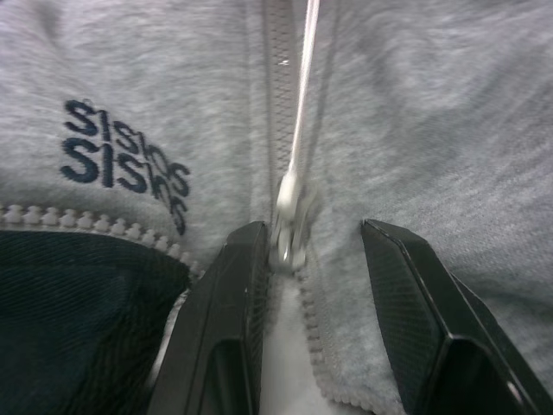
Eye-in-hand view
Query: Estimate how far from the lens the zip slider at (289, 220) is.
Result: 0.101 m
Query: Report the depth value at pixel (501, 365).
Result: 0.054 m
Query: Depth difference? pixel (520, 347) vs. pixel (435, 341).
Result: 0.021 m
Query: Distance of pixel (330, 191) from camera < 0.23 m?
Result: Yes
